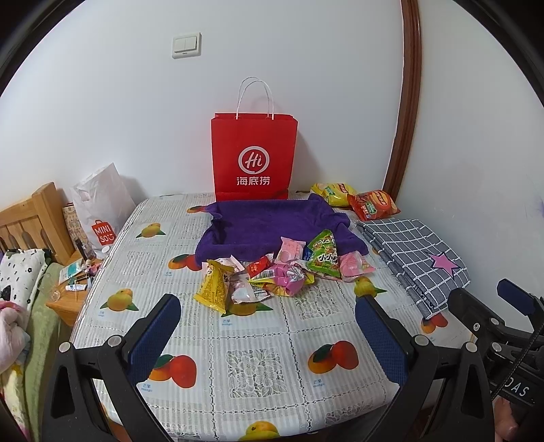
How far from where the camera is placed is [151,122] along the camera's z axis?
0.53 metres

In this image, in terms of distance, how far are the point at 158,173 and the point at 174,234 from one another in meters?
0.29

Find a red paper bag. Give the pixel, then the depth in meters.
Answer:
[253,156], 0.538 meters

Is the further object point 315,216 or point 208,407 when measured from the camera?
point 315,216

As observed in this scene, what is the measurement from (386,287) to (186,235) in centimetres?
49.1

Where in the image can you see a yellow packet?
(215, 287)

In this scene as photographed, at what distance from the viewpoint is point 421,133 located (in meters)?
0.56

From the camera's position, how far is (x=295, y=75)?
0.51 m

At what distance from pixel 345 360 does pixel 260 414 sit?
0.15m

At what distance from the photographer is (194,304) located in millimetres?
341

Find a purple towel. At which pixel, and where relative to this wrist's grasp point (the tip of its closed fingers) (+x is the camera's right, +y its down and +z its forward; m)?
[269,224], offset (0.001, -0.067, 0.425)

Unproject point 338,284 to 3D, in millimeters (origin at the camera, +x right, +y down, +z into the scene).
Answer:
(141, 96, 401)

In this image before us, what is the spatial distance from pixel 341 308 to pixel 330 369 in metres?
0.12

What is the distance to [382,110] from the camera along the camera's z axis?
1.969ft

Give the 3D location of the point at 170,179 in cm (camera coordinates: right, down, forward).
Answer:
(-34.5, -20.2, 65.6)

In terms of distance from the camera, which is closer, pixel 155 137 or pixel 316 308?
pixel 316 308

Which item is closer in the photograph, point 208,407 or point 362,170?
point 208,407

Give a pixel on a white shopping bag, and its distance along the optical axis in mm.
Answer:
(102, 210), 508 mm

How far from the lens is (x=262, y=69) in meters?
0.49

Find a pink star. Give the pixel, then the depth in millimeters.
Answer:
(444, 263), 409 millimeters

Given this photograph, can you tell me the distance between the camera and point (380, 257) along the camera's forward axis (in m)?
0.47

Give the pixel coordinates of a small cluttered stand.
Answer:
(73, 292)

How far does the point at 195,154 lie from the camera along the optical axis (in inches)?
24.57
